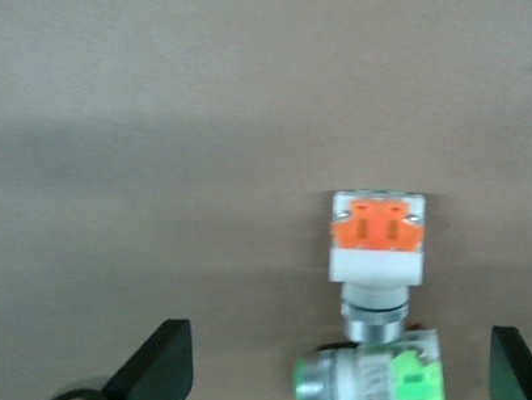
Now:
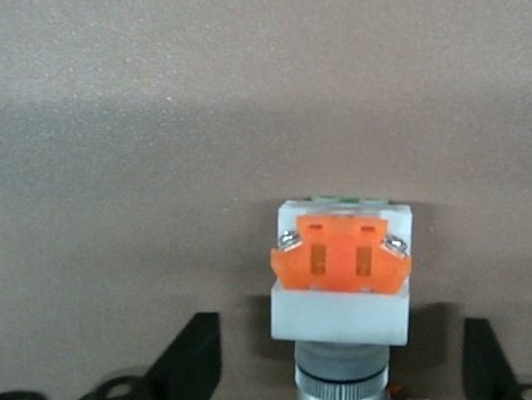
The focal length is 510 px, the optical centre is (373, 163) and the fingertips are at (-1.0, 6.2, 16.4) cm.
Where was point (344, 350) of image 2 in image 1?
[378, 289]
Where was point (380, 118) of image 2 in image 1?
[400, 136]
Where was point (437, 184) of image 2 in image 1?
[440, 181]
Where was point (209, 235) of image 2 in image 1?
[279, 213]
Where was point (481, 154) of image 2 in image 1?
[471, 160]
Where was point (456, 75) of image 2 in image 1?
[453, 106]
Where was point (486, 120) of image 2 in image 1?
[474, 137]
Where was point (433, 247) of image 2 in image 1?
[437, 224]
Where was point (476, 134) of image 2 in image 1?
[467, 147]
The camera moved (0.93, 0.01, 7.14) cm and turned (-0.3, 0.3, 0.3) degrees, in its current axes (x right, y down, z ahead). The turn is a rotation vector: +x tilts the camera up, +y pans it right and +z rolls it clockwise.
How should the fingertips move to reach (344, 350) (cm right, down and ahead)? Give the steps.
In image 1: (378, 289)
Lens distortion: small
With the camera's turn undone = (378, 289) rotated by (0.3, -0.3, -0.3) degrees = (376, 286)
Parallax in y = 286 - 350 = -64 px
Pixels from centre = 286 - 163 = 123 px
Depth = (focal length * move down - pixels from centre * move ahead) / parallax = (510 * 0.01 - 123 * 7.14) / (-64) = (5.1 - 878.22) / (-64) = -873.12 / (-64) = 13.6 cm
Right of the camera = (x - centre x) * depth / focal length = (344 - 373) * 13.6 / 510 = -0.8 cm
Down from the camera = (y - centre y) * depth / focal length = (350 - 163) * 13.6 / 510 = 5.0 cm
Offset = (right, down, depth) - fingertips = (-0.8, 5.0, 13.6) - (-1.0, 6.2, 16.4) = (0.2, -1.2, -2.8) cm
Between the fingers? maybe
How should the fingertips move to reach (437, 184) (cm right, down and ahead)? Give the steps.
In image 1: (440, 181)
Lens distortion: small
With the camera's turn undone = (440, 181) rotated by (0.3, -0.3, -0.3) degrees = (437, 178)
Parallax in y = 178 - 184 = -6 px, too small to triangulate
Depth ≈ 15.7 cm
Right of the camera = (x - centre x) * depth / focal length = (437 - 373) * 15.7 / 510 = 2.0 cm
Down from the camera = (y - centre y) * depth / focal length = (184 - 163) * 15.7 / 510 = 0.6 cm
Offset = (right, down, depth) - fingertips = (2.0, 0.6, 15.7) - (-1.0, 6.2, 16.4) = (3.0, -5.6, -0.7) cm
Between the fingers? no
